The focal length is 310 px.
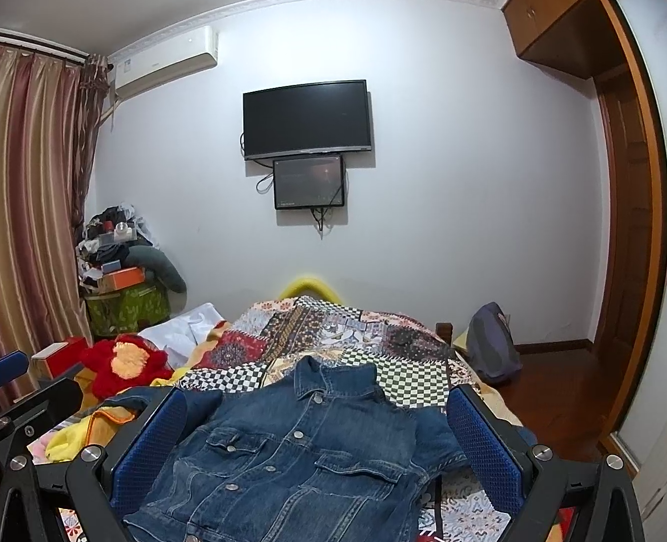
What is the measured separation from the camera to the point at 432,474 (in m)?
0.348

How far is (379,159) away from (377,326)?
1071 mm

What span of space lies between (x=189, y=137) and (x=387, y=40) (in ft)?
4.687

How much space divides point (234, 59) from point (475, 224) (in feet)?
6.114

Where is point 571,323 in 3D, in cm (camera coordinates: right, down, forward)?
(175.3, 34.0, 172.3)

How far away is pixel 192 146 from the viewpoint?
1.759 meters

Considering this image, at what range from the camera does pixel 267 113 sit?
1.616 metres

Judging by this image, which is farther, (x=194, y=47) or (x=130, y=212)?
(x=130, y=212)

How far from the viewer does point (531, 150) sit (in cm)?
155.0

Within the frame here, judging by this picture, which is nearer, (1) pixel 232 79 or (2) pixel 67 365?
(2) pixel 67 365

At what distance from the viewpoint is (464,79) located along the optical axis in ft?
4.965

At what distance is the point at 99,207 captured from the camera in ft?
6.209

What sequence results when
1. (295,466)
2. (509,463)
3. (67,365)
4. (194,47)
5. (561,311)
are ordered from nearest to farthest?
(509,463) < (295,466) < (67,365) < (194,47) < (561,311)

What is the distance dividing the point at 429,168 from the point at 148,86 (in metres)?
2.069

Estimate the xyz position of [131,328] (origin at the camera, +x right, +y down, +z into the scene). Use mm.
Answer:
(-1199, 325, 1520)

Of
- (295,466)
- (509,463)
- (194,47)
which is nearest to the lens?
(509,463)

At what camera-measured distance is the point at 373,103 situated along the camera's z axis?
5.284 feet

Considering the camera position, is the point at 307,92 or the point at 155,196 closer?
the point at 307,92

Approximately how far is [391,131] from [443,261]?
82.4 cm

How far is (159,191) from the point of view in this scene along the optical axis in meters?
1.835

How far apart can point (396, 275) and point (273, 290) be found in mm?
761

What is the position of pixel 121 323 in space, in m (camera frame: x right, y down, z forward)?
(-1.283, 0.298, 1.518)

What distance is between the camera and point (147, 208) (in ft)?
6.122
